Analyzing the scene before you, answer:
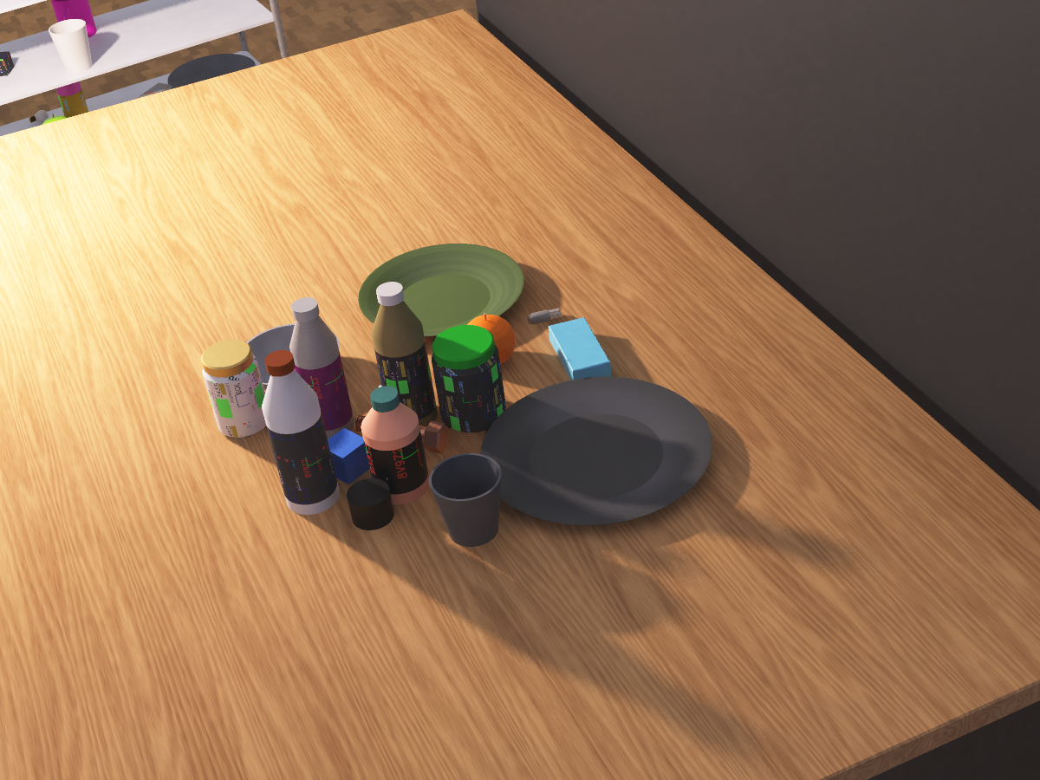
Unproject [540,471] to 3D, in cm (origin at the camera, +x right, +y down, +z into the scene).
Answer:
(2.3, 9.2, 170.3)

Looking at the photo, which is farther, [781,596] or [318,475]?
[318,475]

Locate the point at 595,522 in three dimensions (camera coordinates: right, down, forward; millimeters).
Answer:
(80, 140, 1609)

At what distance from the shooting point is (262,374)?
1.906 metres

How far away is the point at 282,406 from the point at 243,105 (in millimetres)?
1089

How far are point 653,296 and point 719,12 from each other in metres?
0.372

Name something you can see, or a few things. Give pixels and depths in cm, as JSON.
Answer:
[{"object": "bottle", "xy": [298, 438], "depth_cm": 162.7}, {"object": "cylinder", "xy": [370, 503], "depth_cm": 164.2}]

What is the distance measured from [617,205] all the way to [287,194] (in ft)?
1.666

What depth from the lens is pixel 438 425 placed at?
5.730 ft

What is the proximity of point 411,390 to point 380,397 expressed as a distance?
4.97 inches

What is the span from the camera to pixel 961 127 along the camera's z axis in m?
1.538

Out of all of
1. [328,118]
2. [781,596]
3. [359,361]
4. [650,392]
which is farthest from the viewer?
[328,118]

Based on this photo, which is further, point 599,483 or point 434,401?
point 434,401

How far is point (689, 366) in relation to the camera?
183.9 centimetres

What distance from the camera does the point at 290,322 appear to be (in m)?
2.006

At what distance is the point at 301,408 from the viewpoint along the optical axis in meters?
1.613

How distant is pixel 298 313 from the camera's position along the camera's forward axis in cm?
170.2

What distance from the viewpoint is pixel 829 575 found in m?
1.533
